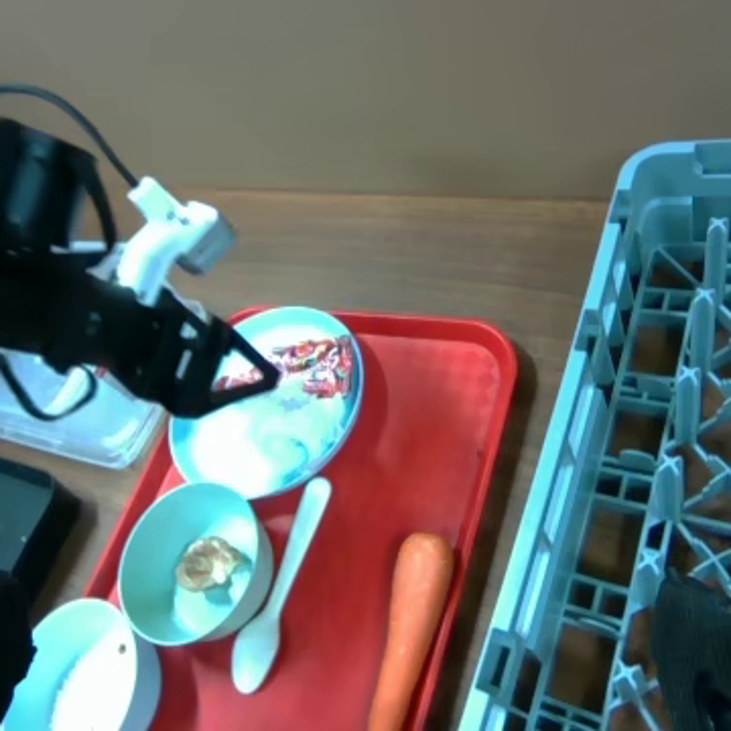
Along where the gripper points, the separation between its tips and the orange carrot near (x=423, y=565) is 251mm.
The lateral offset of the orange carrot near (x=423, y=565) from the gripper fingertips is 51mm right.
